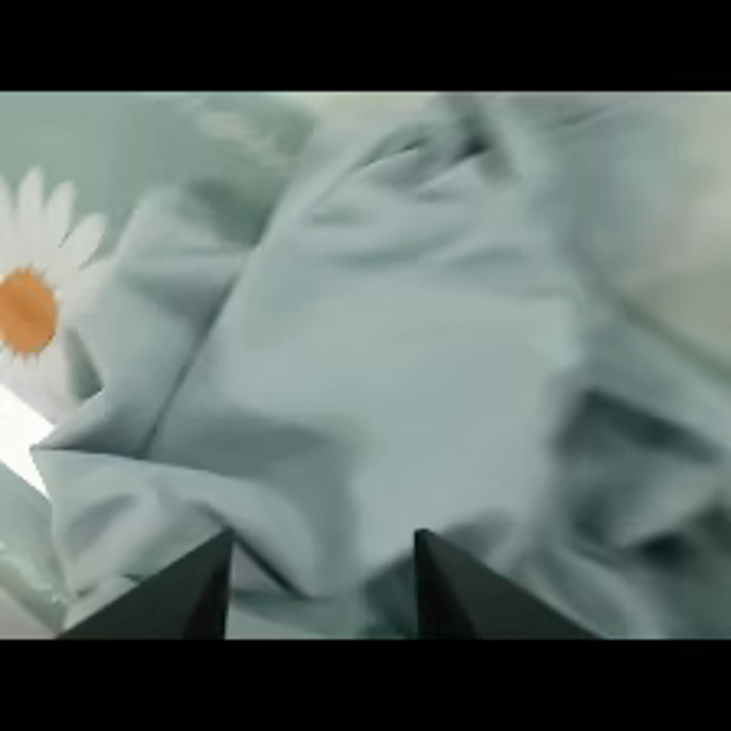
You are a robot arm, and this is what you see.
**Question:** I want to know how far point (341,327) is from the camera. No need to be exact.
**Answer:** That's 11 inches.

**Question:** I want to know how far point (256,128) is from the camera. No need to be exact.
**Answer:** That's 12 inches.

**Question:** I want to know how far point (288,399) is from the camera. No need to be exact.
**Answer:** That's 11 inches.

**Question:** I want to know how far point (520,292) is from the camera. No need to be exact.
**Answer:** That's 11 inches.

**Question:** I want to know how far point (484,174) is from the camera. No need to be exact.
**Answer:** That's 11 inches.

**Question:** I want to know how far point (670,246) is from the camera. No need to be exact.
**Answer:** That's 10 inches.

